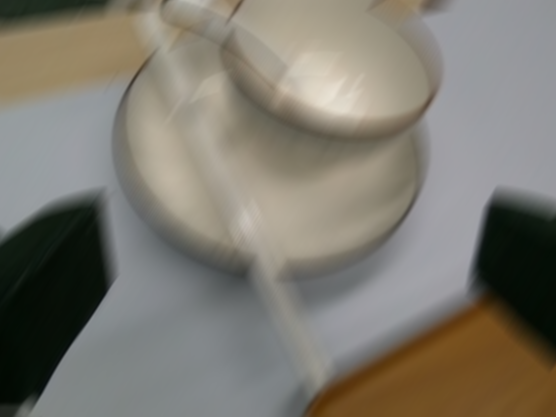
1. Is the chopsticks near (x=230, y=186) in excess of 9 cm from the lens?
yes
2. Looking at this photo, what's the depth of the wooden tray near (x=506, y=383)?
The camera is 20.1 cm from the wooden tray near (x=506, y=383).
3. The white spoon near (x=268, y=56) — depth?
20.3 cm.
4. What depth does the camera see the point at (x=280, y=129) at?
18.4 cm, roughly.
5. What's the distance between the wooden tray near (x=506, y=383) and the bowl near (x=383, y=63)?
approx 19.0 cm
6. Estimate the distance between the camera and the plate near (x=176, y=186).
21.6 cm or so.
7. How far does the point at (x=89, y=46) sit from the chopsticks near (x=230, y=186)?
That's roughly 20.7 cm.
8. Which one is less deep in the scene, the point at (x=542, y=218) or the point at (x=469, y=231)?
Should be the point at (x=542, y=218).
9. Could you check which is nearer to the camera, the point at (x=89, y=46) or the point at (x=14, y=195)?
The point at (x=14, y=195) is the nearer one.
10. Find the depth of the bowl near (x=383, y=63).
About 22.7 cm.
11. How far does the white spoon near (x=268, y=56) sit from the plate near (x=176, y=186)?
Roughly 8.9 cm in a straight line.
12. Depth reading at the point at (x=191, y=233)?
That's 19.1 cm.
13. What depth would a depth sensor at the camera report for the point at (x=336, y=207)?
Roughly 22.9 cm from the viewpoint.
